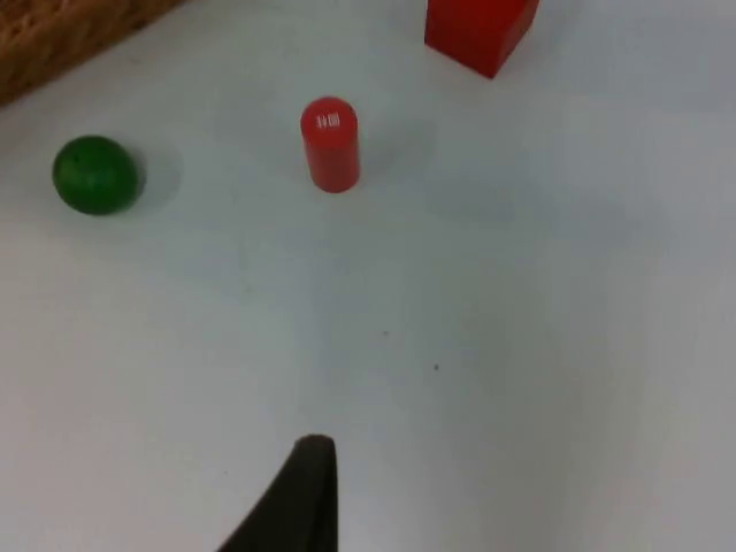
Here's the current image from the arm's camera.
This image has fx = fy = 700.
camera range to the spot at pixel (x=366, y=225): 40.6 centimeters
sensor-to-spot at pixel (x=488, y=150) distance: 41.9 centimeters
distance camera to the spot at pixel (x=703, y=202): 40.6 centimeters
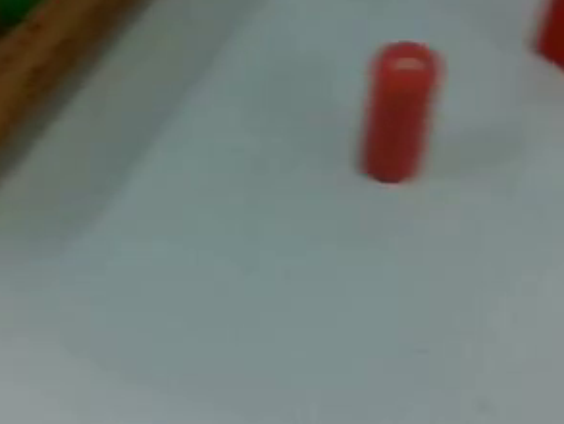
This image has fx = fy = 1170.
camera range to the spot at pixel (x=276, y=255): 49.8 centimeters
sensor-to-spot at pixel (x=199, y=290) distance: 48.5 centimeters
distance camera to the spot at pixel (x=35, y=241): 50.2 centimeters
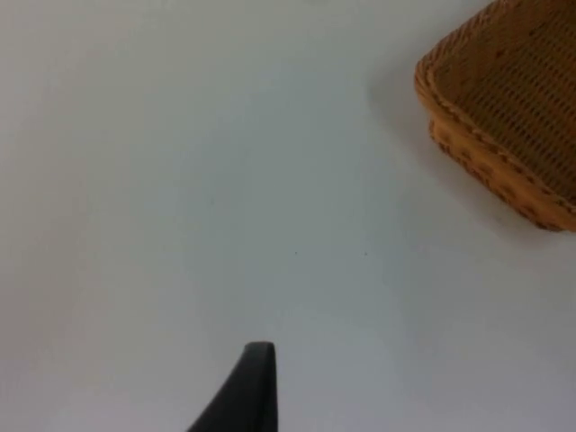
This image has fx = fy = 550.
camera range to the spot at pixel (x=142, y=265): 40.5 centimeters
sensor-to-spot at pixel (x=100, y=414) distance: 36.4 centimeters
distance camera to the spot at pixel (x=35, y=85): 45.6 centimeters
